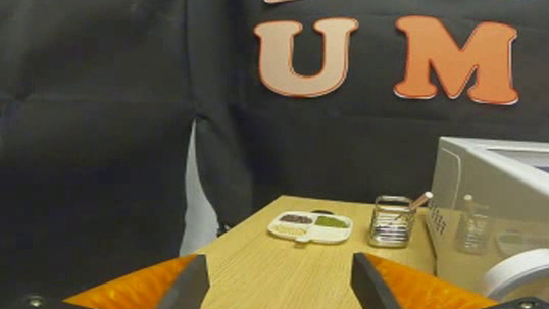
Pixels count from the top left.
Prompt: Camera-to-spot at (269, 100) range?
Response: Roughly 103.0 cm

Prompt: Please tell me the depth of the spot at (87, 184) as seen from the camera.
Response: Roughly 72.2 cm

Prompt: distance from camera to the spot at (216, 215)?
Response: Roughly 122.2 cm

Prompt: Can you estimate how far the spot at (87, 184) is from the spot at (227, 245)?
Response: Roughly 41.9 cm

Prompt: Who's closer to the camera, the spot at (518, 62) or the spot at (223, 205)?
Response: The spot at (518, 62)

